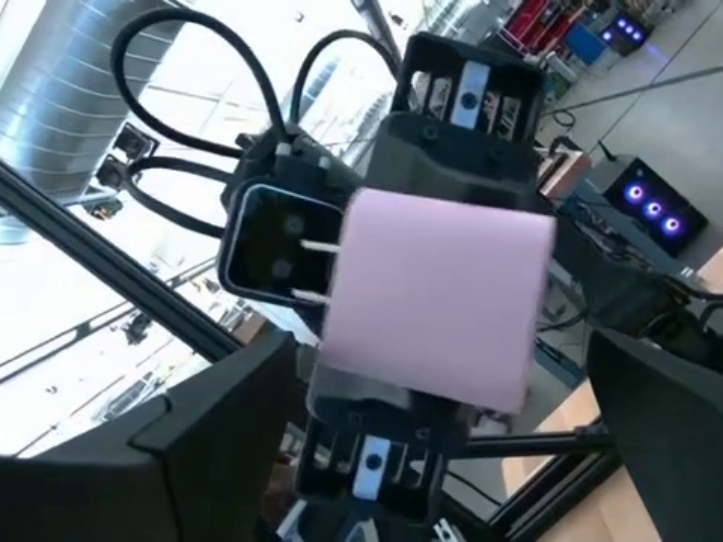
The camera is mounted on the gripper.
What's the planar correction from the current tool axis to the pink block at column 436, row 301, in cm? Reply in plain English.
Answer: You point straight at the pink block at column 436, row 301 after moving 0.3cm to the left and 1.3cm up.
